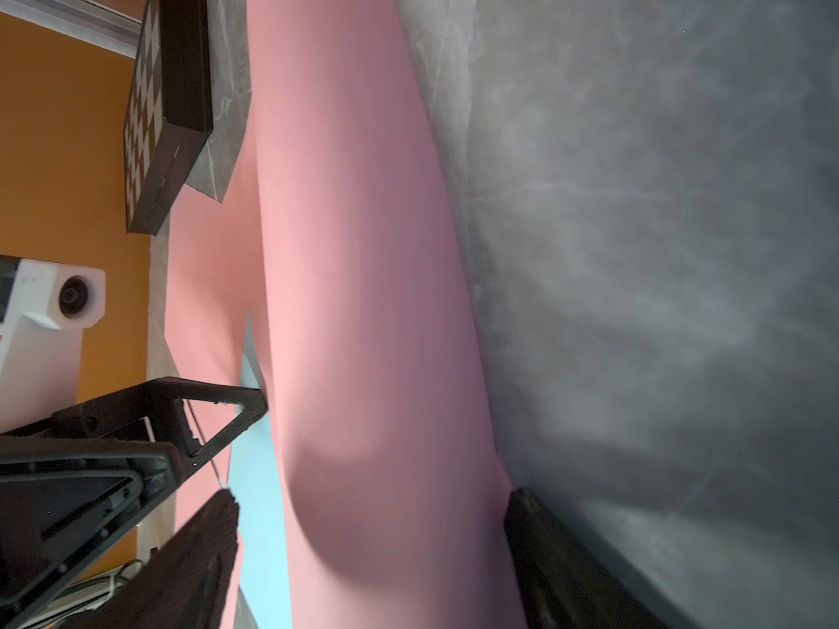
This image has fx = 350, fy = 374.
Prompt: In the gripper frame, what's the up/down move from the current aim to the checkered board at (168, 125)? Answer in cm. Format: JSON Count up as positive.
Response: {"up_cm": 8.3}

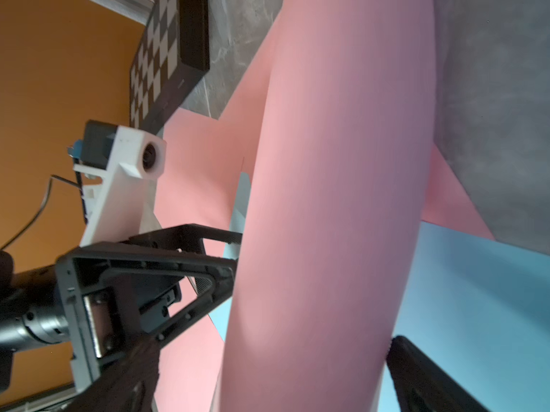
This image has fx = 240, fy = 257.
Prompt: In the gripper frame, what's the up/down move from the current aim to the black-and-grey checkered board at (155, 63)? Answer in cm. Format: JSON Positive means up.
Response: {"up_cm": 11.1}

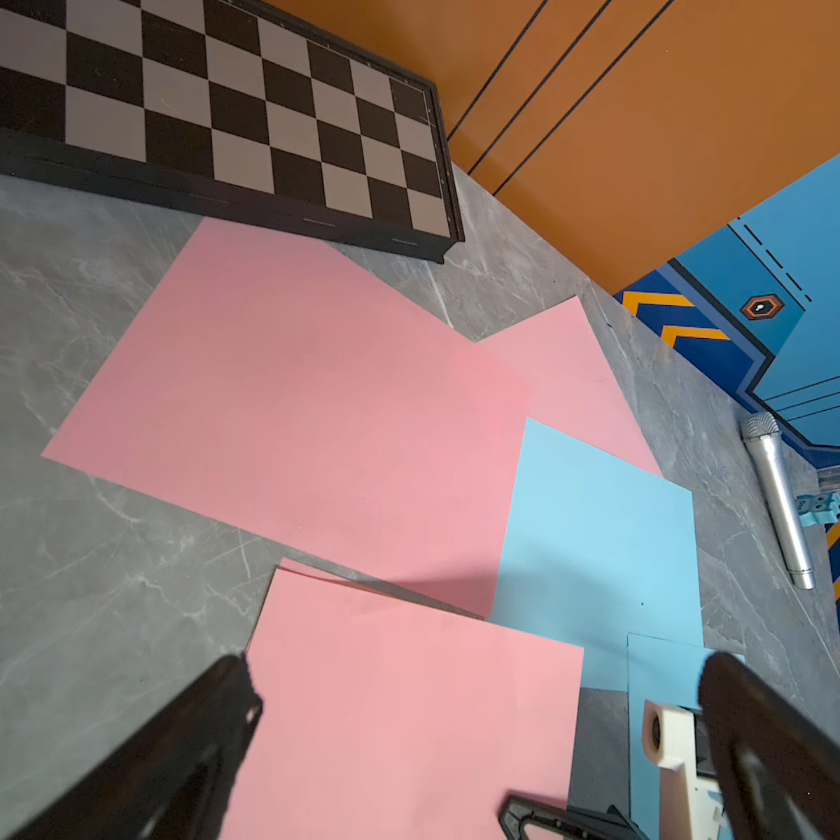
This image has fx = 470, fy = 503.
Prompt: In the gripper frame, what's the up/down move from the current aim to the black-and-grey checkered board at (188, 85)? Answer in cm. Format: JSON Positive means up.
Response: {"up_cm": 12.7}

